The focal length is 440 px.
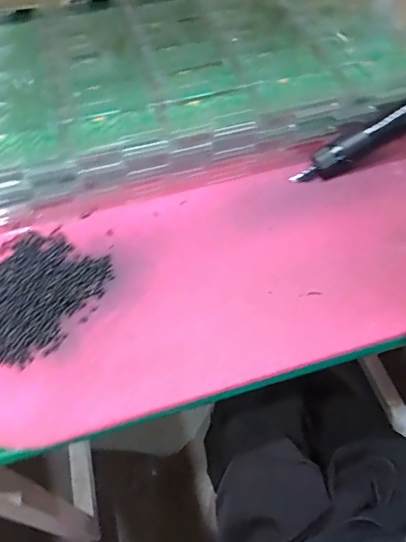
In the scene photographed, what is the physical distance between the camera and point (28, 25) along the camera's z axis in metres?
0.664

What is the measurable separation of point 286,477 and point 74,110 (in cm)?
47.4

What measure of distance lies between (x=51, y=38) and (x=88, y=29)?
5.6cm

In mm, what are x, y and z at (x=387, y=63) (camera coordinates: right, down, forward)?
(226, -255, 541)

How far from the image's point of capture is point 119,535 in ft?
3.290

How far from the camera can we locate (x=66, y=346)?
0.414 m

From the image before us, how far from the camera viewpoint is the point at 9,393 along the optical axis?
15.31 inches

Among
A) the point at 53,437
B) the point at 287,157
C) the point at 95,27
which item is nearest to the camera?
the point at 53,437

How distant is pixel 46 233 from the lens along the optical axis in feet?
1.621

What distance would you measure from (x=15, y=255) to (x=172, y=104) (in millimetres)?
253

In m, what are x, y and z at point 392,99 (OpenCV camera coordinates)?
(0.220, -0.199, 0.511)

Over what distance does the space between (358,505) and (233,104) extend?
1.567 feet

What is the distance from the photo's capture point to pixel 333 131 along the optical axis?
0.520 meters

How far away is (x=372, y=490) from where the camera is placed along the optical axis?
48.4 cm

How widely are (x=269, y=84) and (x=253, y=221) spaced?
187mm

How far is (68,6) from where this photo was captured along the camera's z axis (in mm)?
702

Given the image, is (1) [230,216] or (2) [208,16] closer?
(1) [230,216]

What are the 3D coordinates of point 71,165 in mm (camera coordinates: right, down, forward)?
(-140, -113, 482)

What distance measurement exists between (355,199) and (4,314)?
38.3 centimetres

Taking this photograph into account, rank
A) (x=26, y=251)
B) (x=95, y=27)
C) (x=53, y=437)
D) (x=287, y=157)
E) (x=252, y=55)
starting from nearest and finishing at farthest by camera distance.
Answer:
(x=53, y=437)
(x=26, y=251)
(x=287, y=157)
(x=252, y=55)
(x=95, y=27)

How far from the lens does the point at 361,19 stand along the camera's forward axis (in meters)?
0.596

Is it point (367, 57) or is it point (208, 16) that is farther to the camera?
point (208, 16)

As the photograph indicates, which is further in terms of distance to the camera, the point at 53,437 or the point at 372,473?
the point at 372,473
